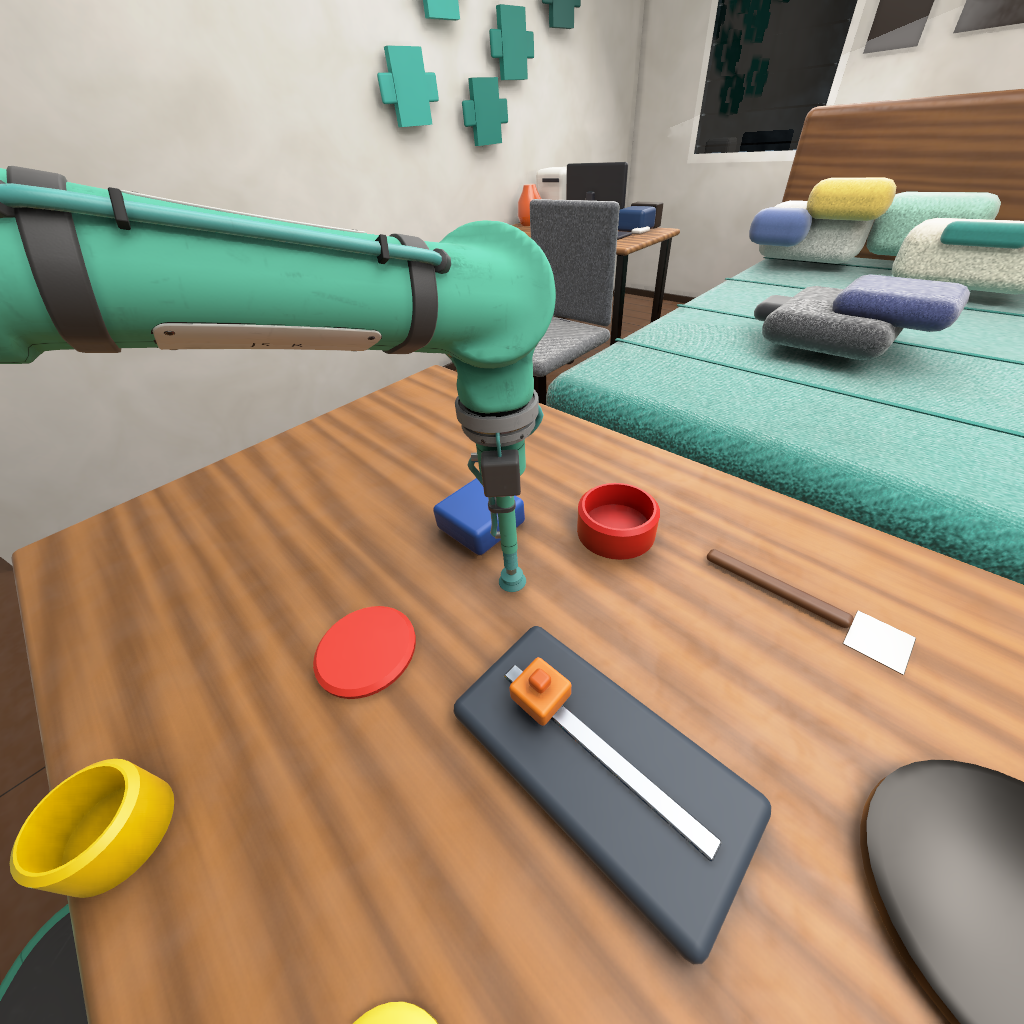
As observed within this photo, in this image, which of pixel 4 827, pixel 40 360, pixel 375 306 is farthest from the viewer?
pixel 40 360

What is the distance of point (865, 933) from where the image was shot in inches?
10.99

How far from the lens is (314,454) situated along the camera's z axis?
2.496ft

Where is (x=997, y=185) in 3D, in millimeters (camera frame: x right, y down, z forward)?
(2009, -1351, 1787)

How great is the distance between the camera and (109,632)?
1.651ft

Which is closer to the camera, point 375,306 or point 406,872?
point 375,306

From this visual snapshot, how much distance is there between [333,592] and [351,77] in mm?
2409

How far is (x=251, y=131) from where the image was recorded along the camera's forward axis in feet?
5.553

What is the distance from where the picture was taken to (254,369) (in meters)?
2.052

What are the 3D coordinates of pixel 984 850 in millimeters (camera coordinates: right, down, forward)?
(320, 229, 292)

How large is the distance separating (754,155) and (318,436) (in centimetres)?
350.5

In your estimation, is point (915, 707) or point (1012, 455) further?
point (1012, 455)

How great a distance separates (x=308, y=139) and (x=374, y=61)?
468 mm

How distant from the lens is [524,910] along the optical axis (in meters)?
0.299

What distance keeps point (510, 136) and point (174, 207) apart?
3.081 m

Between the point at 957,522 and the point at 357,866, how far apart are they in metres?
1.127

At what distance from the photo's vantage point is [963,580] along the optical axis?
0.471m

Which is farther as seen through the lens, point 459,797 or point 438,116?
point 438,116

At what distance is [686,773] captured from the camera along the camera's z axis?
1.097 feet

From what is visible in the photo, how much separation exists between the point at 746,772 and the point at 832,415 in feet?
3.519

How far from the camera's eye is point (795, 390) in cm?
120.3

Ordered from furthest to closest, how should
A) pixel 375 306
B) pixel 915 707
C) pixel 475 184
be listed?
pixel 475 184 → pixel 915 707 → pixel 375 306

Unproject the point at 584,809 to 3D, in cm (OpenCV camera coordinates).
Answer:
(5.4, 22.2, 32.2)
